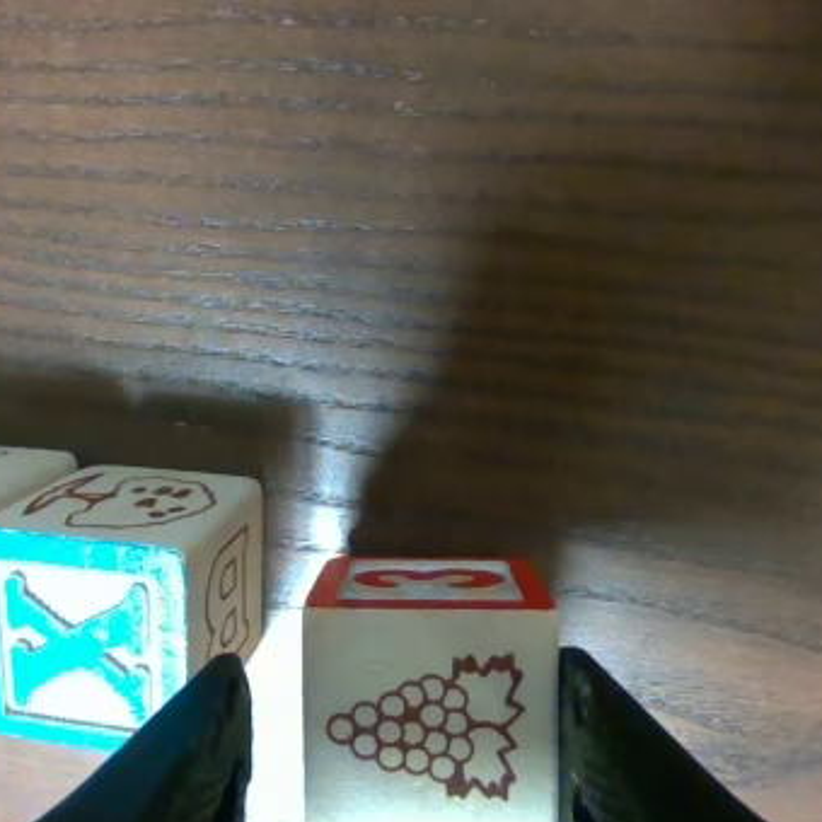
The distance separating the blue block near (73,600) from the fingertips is 41 millimeters.
